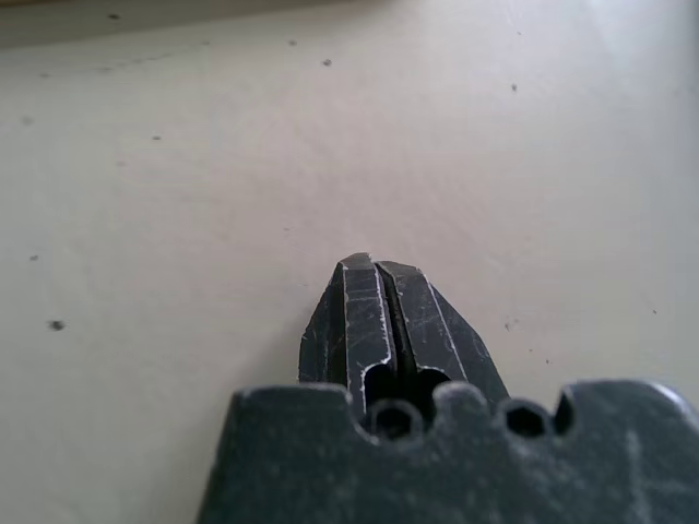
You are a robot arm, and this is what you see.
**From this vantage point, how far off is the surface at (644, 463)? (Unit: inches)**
Maybe 2.1 in.

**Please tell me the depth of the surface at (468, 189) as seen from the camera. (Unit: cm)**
It's roughly 13.6 cm from the lens.

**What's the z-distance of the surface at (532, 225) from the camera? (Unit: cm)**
Depth: 13.6 cm.

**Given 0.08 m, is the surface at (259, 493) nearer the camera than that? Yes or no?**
yes

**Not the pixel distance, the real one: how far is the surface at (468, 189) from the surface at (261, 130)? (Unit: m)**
It comes to 0.066 m.

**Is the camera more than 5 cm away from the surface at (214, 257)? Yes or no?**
yes

